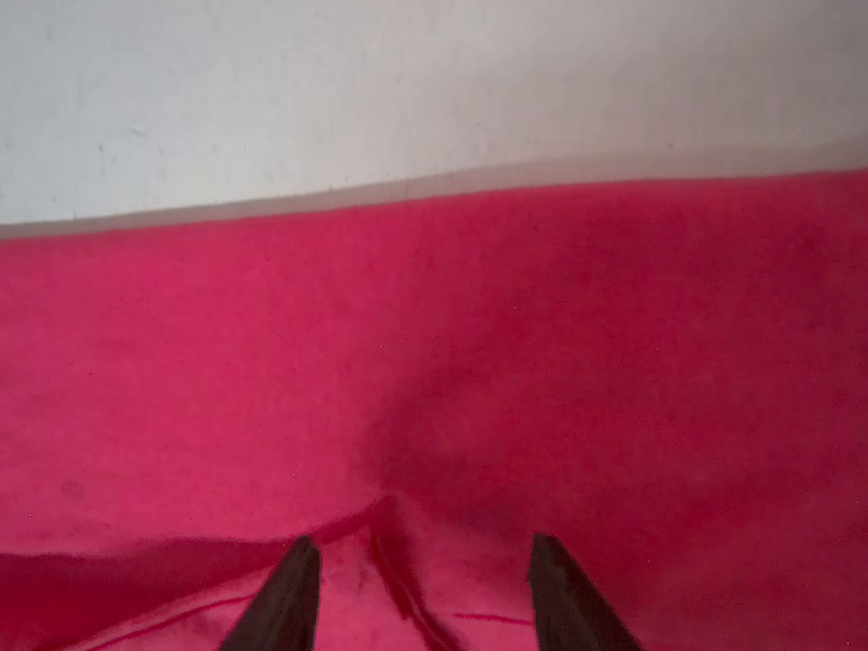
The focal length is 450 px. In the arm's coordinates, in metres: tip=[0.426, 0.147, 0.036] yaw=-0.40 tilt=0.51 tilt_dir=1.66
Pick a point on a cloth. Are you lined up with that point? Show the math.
Cloth: at (426, 335)
Going straight down, the gripper lands at: (438, 514)
Offset right in the picture: about -0.002 m
Offset up in the picture: about 0.043 m
Picture right, in the arm's axes = (cos(yaw), sin(yaw)) = (cos(-0.40), sin(-0.40)) = (0.921, -0.389)
Picture up, in the arm's axes = (-sin(yaw), cos(yaw)) = (0.389, 0.921)
Move = offset right * picture right + offset up * picture up = -0.002 * (0.921, -0.389) + 0.043 * (0.389, 0.921) = (0.015, 0.040) m
New position = tip + move = (0.426, 0.147) + (0.015, 0.040) = (0.441, 0.187) m
Length of the move = sqrt(0.015^2 + 0.040^2) = 0.043 m
Lined up (within 0.02 m)? 0.043 >= 0.02, so no
